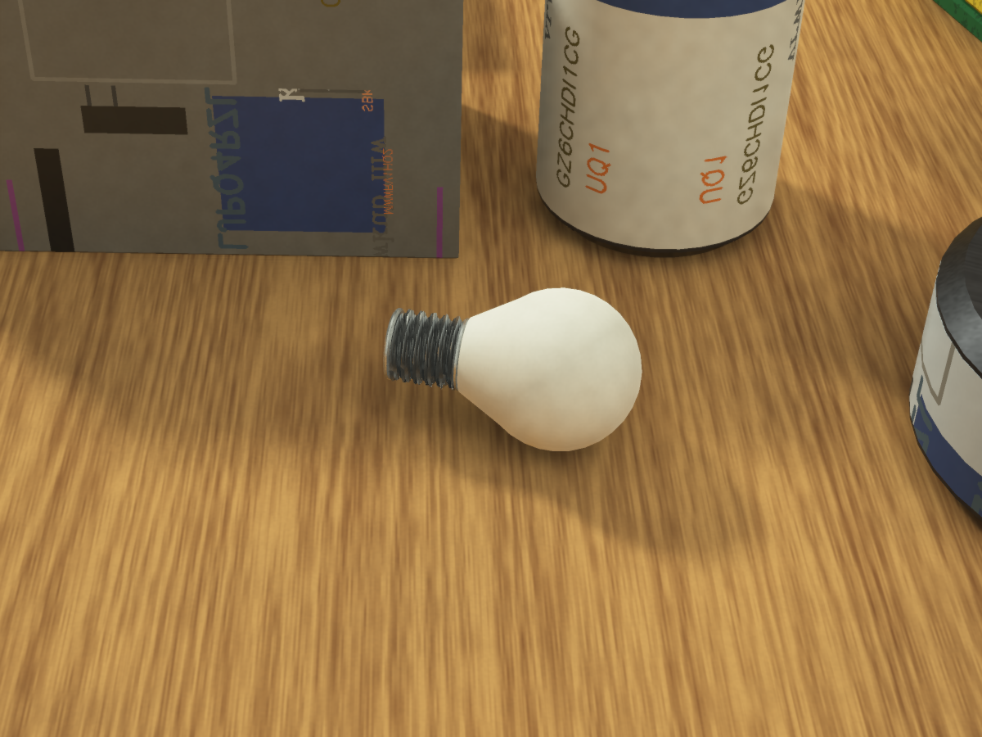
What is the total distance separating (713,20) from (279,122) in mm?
88

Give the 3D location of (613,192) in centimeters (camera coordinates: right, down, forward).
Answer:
(2.5, -3.7, 34.3)

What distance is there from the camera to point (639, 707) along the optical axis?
25.8cm

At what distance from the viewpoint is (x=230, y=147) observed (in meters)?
0.334

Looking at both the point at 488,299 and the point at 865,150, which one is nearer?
the point at 488,299

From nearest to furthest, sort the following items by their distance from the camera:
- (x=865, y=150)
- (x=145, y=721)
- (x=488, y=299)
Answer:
(x=145, y=721) < (x=488, y=299) < (x=865, y=150)

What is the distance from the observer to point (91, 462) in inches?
11.79

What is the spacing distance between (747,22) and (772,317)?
0.198 feet

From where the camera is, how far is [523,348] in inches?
11.32

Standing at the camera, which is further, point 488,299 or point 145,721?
point 488,299

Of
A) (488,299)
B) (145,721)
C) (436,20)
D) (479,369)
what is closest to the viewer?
(145,721)

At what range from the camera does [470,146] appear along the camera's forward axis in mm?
389

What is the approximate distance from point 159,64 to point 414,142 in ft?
0.172

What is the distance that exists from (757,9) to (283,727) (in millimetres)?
163

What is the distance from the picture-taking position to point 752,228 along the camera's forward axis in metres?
0.356

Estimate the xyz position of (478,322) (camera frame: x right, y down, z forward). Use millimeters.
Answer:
(-2, -8, 297)

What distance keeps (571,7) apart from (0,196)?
0.405 ft

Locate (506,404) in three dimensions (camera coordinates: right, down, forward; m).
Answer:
(0.003, 0.006, 0.291)

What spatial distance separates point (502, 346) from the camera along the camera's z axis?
29.0 cm

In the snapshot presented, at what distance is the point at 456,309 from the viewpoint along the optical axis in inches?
13.33

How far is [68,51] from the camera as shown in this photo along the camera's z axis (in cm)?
32.0

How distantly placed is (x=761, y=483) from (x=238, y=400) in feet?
0.326

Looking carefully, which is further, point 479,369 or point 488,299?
point 488,299
